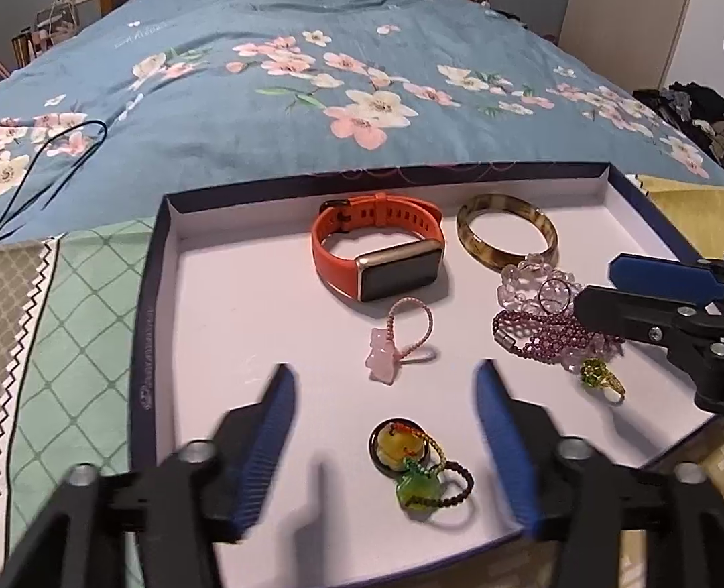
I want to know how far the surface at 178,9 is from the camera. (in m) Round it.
1.04m.
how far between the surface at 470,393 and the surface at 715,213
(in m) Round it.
0.33m.
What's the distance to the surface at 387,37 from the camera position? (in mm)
847mm.
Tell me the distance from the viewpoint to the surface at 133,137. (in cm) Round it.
39cm.
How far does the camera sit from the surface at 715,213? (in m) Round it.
0.28m.
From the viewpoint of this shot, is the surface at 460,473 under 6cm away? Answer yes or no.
No.
